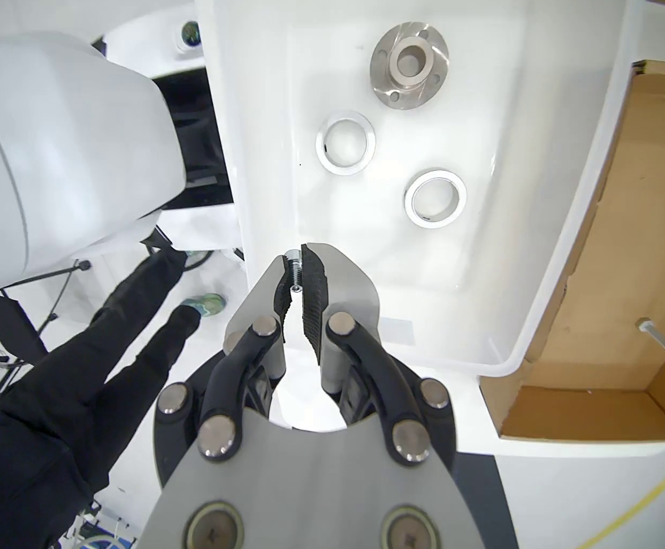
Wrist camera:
- measured depth of the round metal flange at (432,80) (m): 0.175
- closest to lens, the spot at pixel (214,393) or the spot at pixel (230,129): spot at pixel (214,393)
- depth at the spot at pixel (414,211) (m): 0.225
- camera range to the spot at pixel (398,12) (m): 0.167
- 3D dist the spot at pixel (303,277) to the round metal flange at (432,80) (m): 0.173
- nearer the camera, the spot at pixel (188,471) or the spot at pixel (303,277): spot at pixel (188,471)
- depth reading for the spot at pixel (194,429) (m): 0.066
